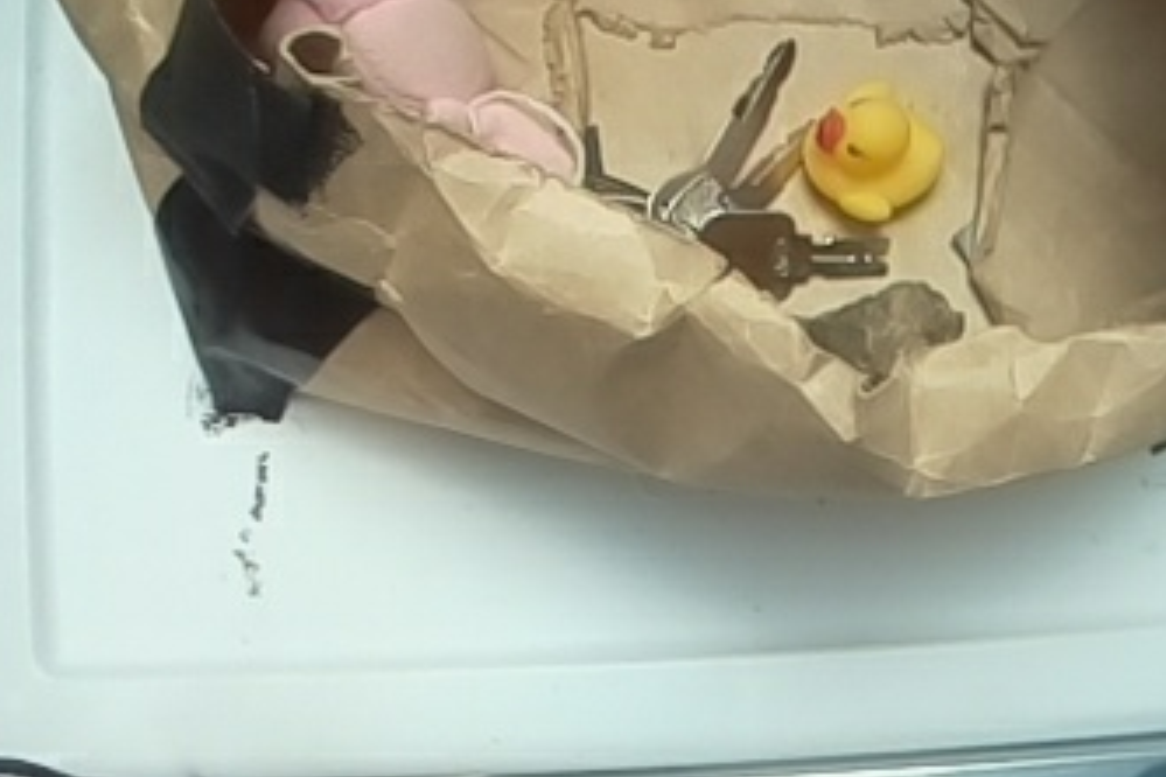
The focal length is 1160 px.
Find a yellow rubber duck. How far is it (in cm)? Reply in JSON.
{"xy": [873, 155], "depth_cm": 27.3}
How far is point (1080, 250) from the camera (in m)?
0.290
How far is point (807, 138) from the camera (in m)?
0.287
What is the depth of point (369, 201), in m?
0.197
